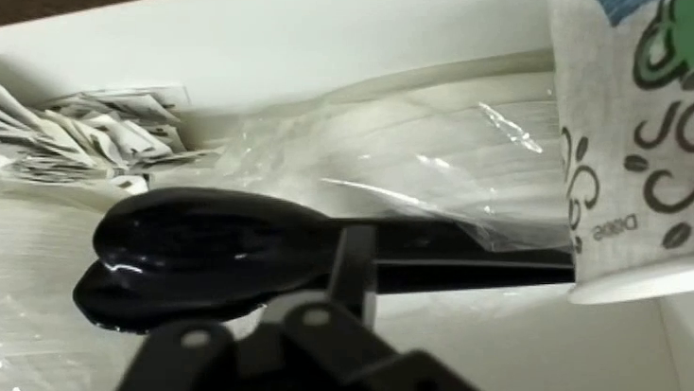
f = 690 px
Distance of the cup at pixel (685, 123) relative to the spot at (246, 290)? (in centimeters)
Roughly 15.6 cm
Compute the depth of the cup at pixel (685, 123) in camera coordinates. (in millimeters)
Roughly 182 mm
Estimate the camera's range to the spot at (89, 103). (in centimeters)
Roughly 28.6 cm
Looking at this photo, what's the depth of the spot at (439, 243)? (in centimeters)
Roughly 26.9 cm
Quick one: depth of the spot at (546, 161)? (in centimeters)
Roughly 25.7 cm
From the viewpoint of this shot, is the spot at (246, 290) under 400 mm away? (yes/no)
Yes
